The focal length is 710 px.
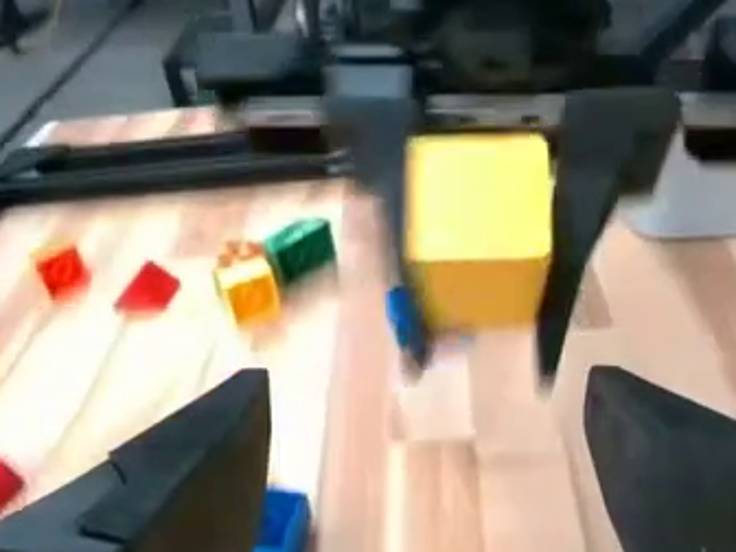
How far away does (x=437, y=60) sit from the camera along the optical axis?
21.5 cm

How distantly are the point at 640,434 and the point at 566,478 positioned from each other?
0.881 ft

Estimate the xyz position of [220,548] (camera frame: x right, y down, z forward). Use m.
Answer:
(-0.017, 0.031, 0.080)

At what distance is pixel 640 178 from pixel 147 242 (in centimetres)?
44.0

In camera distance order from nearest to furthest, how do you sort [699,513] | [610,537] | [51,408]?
[699,513] → [610,537] → [51,408]

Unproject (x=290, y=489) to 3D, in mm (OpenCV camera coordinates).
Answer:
(-35, 97, 321)

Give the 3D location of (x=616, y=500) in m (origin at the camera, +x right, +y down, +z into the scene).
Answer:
(0.034, 0.030, 0.096)

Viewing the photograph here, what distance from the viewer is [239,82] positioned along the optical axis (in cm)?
22.1

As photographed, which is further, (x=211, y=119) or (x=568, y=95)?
(x=211, y=119)

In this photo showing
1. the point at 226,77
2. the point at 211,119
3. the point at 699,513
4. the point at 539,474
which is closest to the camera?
the point at 699,513

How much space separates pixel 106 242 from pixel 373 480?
33.6 centimetres

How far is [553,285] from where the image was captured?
194 millimetres

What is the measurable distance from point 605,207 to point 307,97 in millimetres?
98

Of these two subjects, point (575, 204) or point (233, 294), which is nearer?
point (575, 204)

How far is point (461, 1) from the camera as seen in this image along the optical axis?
212mm

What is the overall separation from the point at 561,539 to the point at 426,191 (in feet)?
0.687

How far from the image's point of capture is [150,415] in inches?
16.00

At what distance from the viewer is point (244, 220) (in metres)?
0.574

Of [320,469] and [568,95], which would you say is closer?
[568,95]

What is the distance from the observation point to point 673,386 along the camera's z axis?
37.7cm

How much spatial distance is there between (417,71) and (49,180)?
52.6 centimetres

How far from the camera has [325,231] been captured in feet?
1.626

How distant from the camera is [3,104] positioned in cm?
365.0
